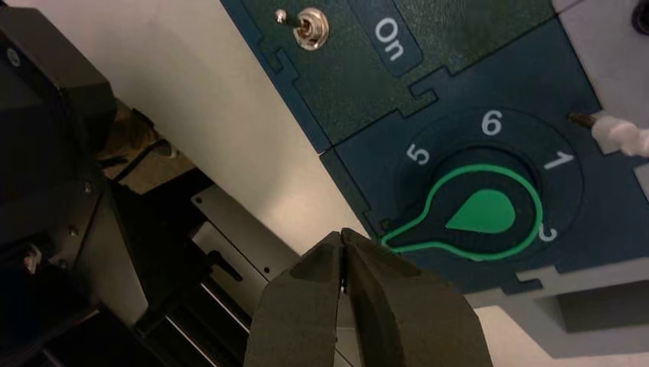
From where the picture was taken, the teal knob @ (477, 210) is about 12.5 centimetres away.
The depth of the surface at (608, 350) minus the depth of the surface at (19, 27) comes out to -4.0 centimetres.
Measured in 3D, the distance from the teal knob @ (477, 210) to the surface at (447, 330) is 6.8 centimetres.
